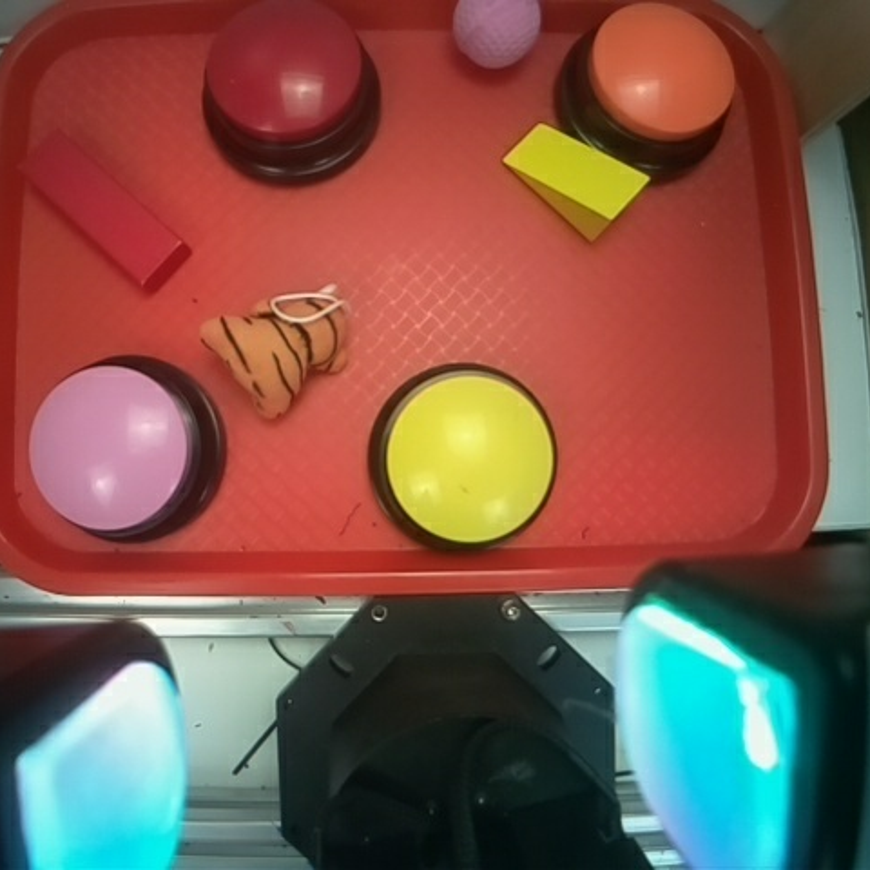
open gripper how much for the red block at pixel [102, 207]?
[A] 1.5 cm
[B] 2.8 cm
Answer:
[B]
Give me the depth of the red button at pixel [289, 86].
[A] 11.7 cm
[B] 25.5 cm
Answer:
[B]
